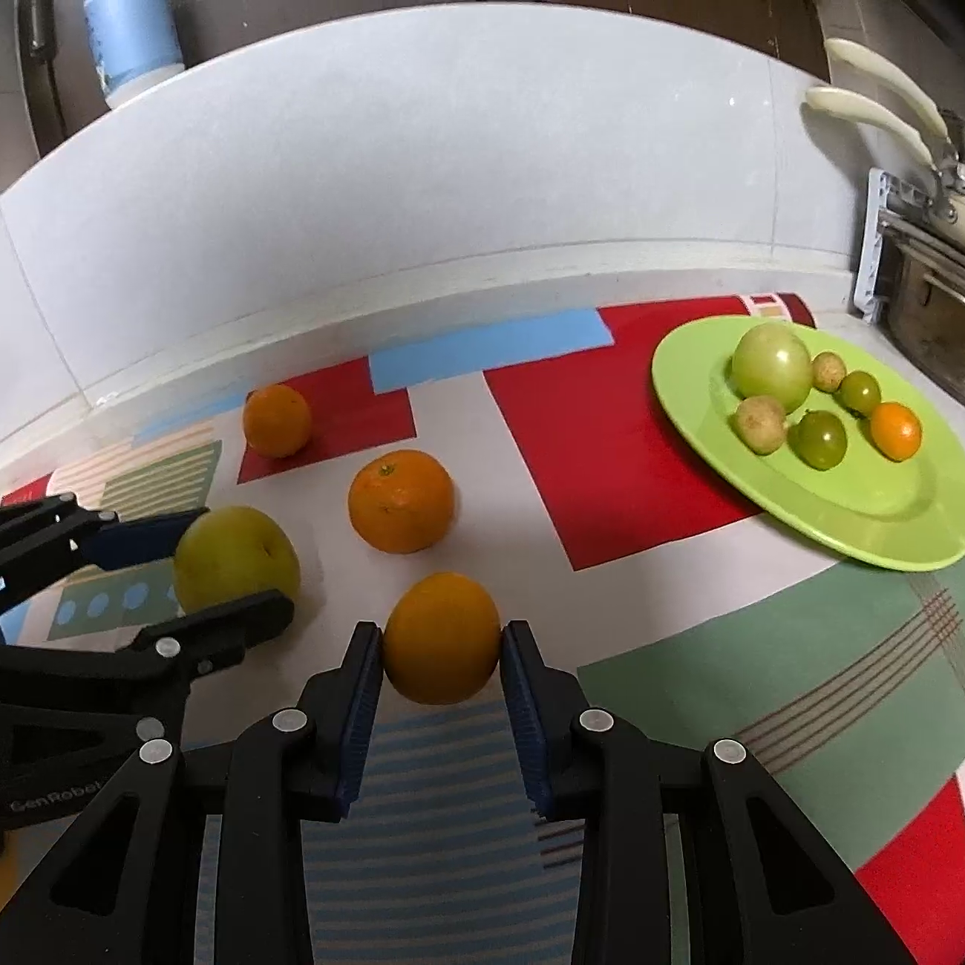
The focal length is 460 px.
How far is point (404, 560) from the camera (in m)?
0.18
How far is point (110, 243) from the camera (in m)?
0.21
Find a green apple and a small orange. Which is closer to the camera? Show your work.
Green apple: pixel (234, 551), depth: about 14.5 cm
Small orange: pixel (403, 497), depth: about 16.6 cm
Comparison: 14.5 < 16.6
Closer: green apple
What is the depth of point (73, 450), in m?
0.29
